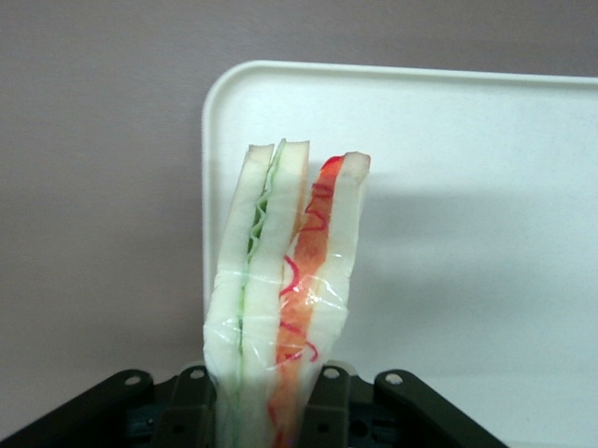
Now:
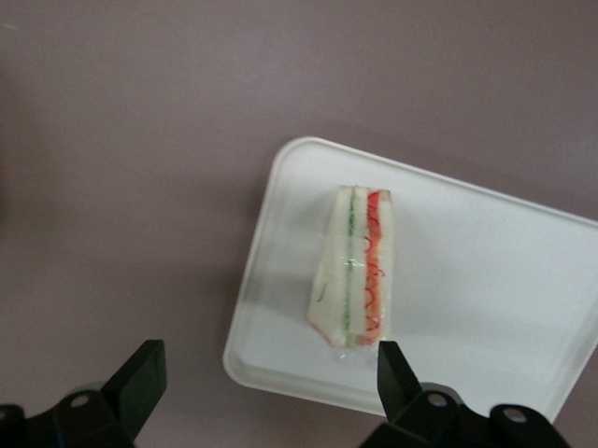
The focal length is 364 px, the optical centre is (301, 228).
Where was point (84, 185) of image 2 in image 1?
out of view
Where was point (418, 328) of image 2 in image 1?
[491, 327]
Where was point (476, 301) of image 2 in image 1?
[577, 269]
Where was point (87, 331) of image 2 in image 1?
[34, 410]
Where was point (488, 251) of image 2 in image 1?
[580, 186]
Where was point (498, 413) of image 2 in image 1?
on the gripper
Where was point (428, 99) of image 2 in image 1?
out of view
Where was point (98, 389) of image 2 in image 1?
on the gripper
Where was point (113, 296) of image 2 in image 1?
[54, 357]
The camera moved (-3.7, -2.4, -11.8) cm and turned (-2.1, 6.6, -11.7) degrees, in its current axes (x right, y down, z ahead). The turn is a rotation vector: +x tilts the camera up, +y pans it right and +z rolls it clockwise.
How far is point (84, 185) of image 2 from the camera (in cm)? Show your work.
In image 1: out of view, so can't triangulate
Depth by eye ≈ 33.6 cm
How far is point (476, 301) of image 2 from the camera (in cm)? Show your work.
In image 1: (577, 269)
Lens distortion: small
Corrected for the turn = (577, 269) rotated by (2.1, -6.6, 11.7) degrees = (504, 300)
Disparity in x = 504 − 476 = 28 px
Pixels from centre = 504 − 301 = 203 px
Depth = (focal length × move right − pixels from centre × move ahead) / disparity = (364 × (-3.7) − 203 × (-11.8)) / 28 = (-1346.8 − (-2395.4)) / 28 = 1048.6 / 28 = 37.4 cm
